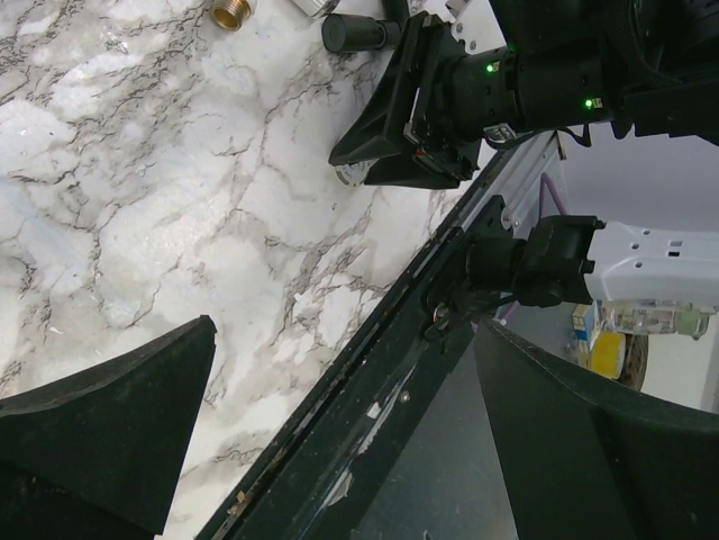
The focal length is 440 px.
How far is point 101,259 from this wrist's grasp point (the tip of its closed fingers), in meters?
0.18

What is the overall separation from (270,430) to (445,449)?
268mm

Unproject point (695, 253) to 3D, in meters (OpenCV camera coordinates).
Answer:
(0.274, -0.018, 0.358)

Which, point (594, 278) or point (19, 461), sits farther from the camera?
point (594, 278)

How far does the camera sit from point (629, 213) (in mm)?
699

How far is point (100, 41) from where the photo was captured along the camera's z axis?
242 mm

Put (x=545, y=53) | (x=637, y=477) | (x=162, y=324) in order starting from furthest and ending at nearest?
(x=162, y=324)
(x=545, y=53)
(x=637, y=477)

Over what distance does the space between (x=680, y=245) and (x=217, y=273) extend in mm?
376

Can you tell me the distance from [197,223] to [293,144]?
10.1 cm

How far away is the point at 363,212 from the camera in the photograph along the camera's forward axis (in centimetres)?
40.2

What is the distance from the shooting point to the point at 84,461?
8.1 centimetres

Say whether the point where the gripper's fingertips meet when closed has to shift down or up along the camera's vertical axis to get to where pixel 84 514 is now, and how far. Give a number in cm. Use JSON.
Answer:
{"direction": "down", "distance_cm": 2.6}

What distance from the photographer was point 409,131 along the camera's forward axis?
0.30 meters

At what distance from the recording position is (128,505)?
3.80 inches

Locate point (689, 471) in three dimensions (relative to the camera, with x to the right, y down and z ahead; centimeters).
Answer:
(4.1, 2.4, 5.4)

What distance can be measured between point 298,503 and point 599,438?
0.36 m

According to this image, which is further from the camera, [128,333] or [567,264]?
[567,264]

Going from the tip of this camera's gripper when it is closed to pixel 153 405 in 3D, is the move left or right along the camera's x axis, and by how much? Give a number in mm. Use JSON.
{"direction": "left", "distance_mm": 45}

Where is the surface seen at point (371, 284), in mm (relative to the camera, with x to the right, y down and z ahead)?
(8, 8, 418)

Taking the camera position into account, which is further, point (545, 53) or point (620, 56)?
point (545, 53)

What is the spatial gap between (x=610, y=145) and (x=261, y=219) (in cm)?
57.4

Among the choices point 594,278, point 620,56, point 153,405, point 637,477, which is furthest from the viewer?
point 594,278

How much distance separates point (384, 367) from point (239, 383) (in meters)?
0.17

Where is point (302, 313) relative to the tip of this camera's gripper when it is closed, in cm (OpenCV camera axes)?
(-4.3, 1.2, 21.3)

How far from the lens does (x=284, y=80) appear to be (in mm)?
330

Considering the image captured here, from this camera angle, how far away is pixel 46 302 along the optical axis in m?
0.23

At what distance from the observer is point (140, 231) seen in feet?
0.87
